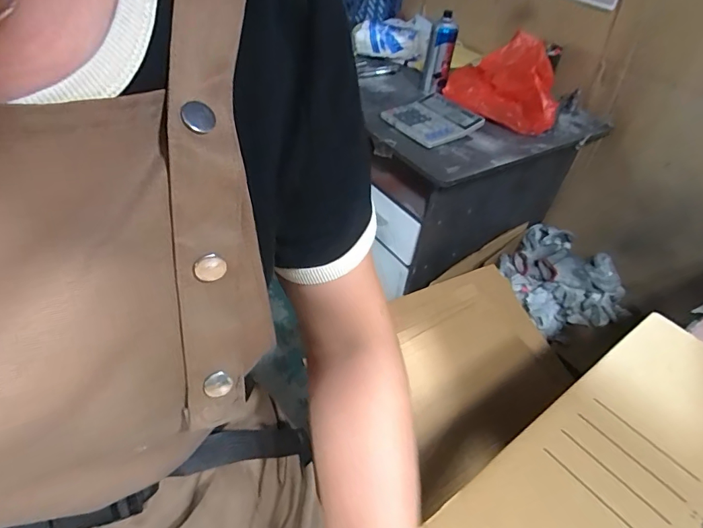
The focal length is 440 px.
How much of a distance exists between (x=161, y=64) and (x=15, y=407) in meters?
0.149

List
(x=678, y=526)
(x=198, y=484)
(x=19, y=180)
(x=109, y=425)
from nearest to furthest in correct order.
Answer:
(x=19, y=180), (x=109, y=425), (x=198, y=484), (x=678, y=526)

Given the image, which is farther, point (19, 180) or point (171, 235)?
point (171, 235)

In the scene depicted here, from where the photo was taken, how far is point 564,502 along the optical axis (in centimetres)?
42.4

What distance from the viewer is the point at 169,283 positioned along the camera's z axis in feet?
0.650

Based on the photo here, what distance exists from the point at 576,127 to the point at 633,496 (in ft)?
3.358

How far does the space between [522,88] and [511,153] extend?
189 millimetres

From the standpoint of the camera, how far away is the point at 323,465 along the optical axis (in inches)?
11.88

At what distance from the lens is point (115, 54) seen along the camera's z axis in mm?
161

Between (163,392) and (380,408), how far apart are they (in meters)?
0.149

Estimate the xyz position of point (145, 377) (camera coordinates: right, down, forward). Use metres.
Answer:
(-0.095, 0.053, 0.204)

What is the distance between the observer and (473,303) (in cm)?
112.1

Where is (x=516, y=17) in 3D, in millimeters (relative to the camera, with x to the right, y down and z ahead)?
(489, -728, 1303)

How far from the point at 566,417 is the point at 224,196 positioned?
0.471 m

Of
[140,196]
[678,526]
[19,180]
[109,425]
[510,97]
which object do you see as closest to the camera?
[19,180]

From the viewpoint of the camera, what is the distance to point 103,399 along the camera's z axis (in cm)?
19.5

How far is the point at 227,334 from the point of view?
22.7 cm

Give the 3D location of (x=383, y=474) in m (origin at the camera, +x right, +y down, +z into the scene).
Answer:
(0.021, 0.136, 0.284)

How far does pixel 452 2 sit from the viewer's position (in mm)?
1483

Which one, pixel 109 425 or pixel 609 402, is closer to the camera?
pixel 109 425

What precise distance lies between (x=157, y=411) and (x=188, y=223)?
98mm

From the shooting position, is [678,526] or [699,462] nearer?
[678,526]

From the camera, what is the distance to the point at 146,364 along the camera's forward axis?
20.2 centimetres
